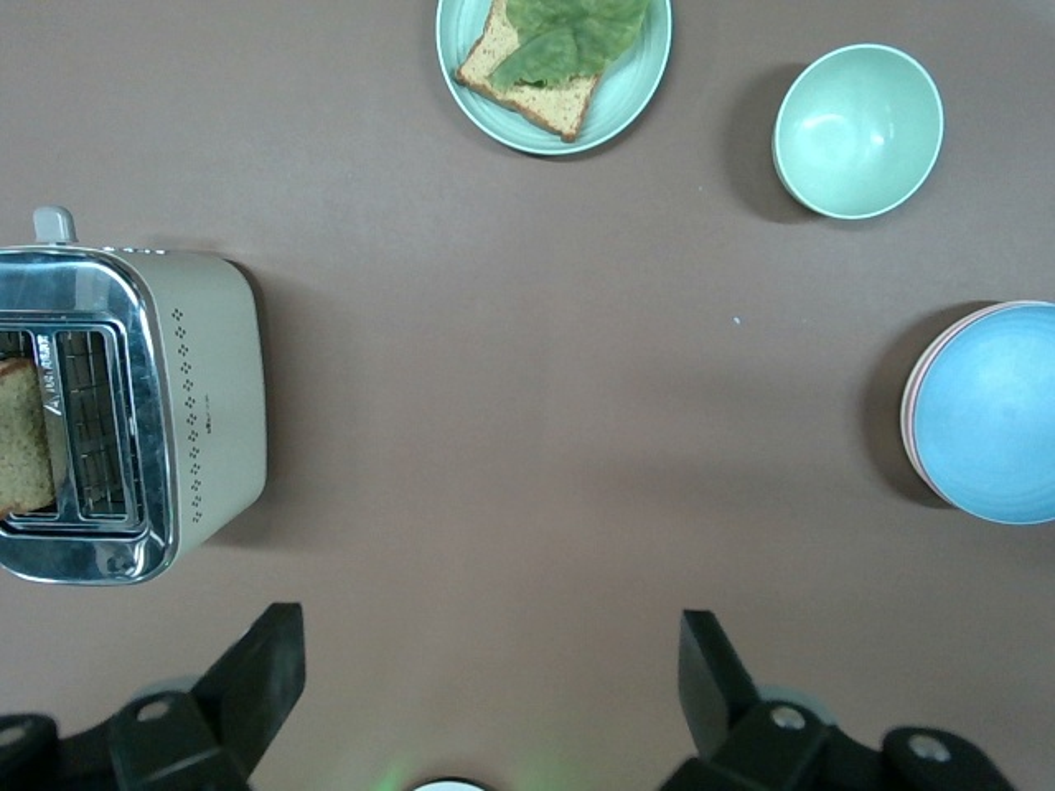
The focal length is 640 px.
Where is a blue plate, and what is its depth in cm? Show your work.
Position in the image: (983, 416)
Edges: (983, 317), (983, 518)
Apparent span = 518 - 317 = 201 px
Real span ≈ 18.3 cm
Distance from the camera = focal length × real span / apparent span = 640 × 18.3 / 201 = 58.3 cm
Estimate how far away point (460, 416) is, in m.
0.620
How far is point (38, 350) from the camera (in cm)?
45.0
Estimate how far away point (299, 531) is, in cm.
64.9
